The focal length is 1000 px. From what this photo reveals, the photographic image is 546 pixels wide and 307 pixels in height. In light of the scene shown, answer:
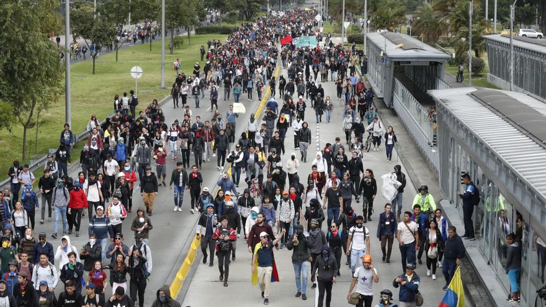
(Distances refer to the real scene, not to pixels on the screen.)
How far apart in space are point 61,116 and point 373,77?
16.3 meters

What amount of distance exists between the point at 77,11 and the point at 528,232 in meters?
56.6

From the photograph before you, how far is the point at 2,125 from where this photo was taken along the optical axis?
29812mm

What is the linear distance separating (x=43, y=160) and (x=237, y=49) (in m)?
37.4

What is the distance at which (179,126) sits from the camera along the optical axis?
30.0 m

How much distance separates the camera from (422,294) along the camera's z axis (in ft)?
56.9

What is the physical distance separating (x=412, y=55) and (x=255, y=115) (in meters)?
6.88

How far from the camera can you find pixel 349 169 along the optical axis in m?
24.8

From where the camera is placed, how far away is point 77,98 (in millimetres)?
50562

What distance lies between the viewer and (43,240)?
16.8 meters

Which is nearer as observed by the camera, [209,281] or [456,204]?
[209,281]

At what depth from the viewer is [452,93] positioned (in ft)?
80.1

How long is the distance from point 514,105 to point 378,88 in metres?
28.1

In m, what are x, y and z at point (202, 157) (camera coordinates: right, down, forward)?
(-2.16, 0.11, 30.56)

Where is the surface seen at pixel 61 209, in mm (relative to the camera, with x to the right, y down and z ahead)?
(-4604, 1213, 21672)

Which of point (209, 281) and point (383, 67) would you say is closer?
point (209, 281)

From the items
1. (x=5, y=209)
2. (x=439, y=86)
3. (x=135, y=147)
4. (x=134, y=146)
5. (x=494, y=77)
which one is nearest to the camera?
(x=5, y=209)

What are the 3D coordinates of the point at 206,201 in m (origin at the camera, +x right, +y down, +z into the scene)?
(-1.37, 0.99, 20.73)

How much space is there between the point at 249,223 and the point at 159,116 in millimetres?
14297

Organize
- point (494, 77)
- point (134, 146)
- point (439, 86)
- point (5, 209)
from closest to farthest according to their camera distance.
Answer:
point (5, 209) < point (134, 146) < point (439, 86) < point (494, 77)

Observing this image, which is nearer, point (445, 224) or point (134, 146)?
point (445, 224)

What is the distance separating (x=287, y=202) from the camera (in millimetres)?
19906

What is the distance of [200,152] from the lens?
2933 cm
